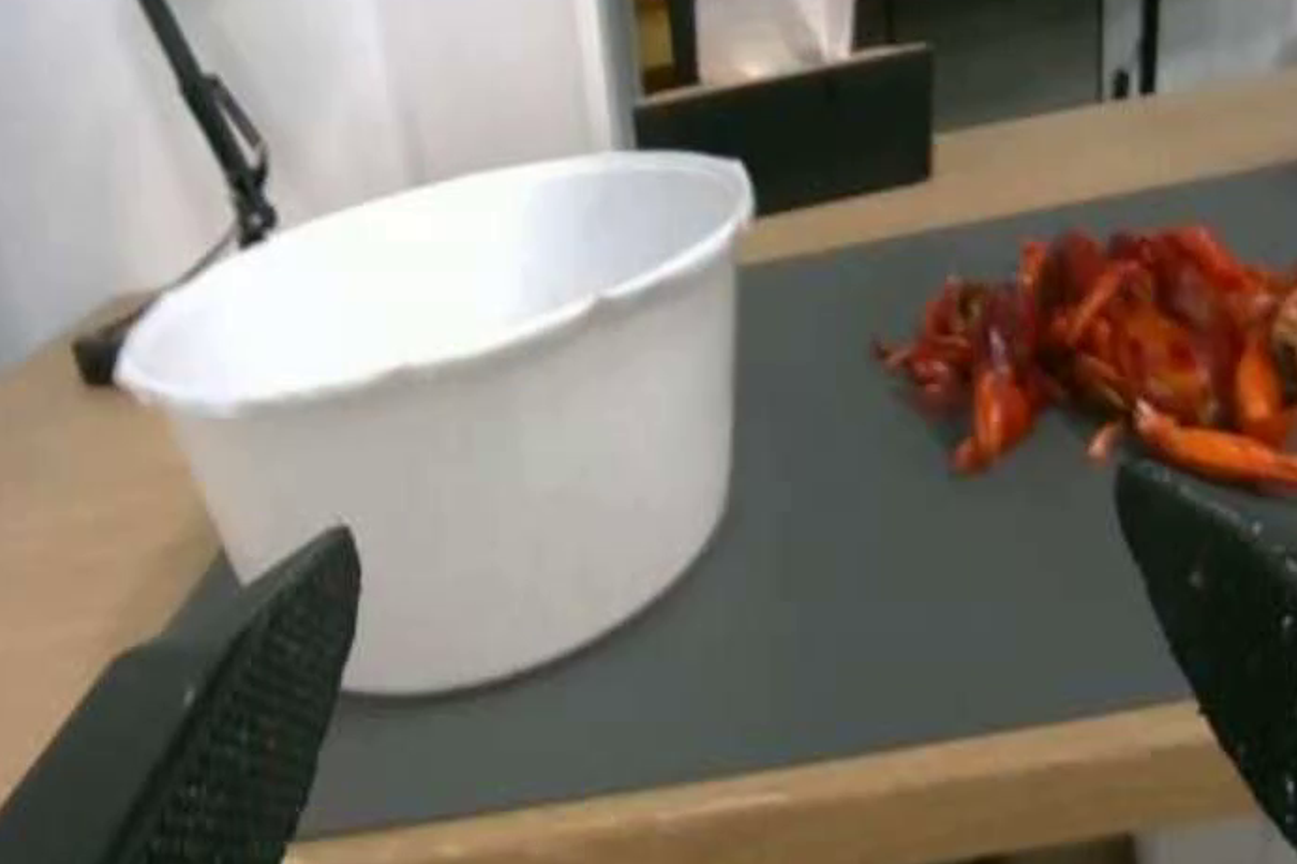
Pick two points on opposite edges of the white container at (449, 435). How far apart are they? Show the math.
True span ≈ 19.4 cm
Endpoints: (211, 511), (731, 346)
Apparent span = √((731 − 211)² + (511 − 346)²) = 546 px
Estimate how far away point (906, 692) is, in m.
0.297
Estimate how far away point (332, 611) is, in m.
0.101
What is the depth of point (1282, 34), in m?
2.757
